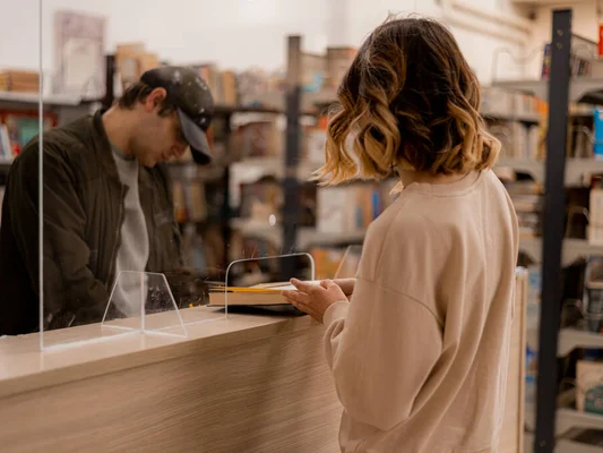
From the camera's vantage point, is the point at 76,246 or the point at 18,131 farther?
the point at 18,131

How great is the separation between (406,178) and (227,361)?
50cm

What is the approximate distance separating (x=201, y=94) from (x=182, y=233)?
0.40 metres

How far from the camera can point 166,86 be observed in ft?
6.81

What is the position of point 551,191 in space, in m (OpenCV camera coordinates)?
(1.27, -0.18, 3.92)

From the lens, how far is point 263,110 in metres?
4.08

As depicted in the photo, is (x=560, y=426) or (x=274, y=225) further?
(x=560, y=426)

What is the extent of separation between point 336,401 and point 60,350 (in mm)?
741

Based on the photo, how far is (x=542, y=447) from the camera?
13.0ft

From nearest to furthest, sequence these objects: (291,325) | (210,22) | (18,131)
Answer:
(291,325) < (210,22) < (18,131)

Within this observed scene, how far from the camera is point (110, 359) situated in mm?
1236

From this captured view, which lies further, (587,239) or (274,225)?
(587,239)

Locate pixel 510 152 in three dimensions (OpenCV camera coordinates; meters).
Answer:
(1.33, -0.47, 4.91)

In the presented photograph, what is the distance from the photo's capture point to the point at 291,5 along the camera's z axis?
319 centimetres

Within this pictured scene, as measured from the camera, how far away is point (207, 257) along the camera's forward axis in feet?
6.33

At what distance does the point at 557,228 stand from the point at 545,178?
260 millimetres

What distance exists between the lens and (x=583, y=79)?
12.6ft

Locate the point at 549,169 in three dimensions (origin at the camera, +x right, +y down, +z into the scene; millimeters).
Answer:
(1256, -290, 3911)

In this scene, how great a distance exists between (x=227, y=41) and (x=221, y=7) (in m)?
0.46

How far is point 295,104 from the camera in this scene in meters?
4.34

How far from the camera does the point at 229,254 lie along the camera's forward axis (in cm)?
178

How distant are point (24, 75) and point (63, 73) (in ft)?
10.8

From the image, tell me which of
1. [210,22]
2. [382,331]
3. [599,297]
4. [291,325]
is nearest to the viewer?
[382,331]
